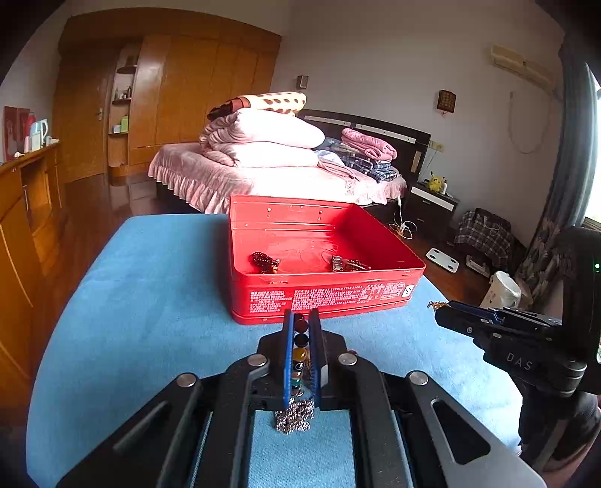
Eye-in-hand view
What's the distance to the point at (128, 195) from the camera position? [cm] 187.9 cm
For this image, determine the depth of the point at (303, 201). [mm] 423 mm
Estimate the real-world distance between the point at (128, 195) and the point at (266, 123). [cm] 184.0 cm
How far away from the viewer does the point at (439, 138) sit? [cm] 190.8 cm
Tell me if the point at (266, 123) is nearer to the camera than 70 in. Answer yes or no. Yes
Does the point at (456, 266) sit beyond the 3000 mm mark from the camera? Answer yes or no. No
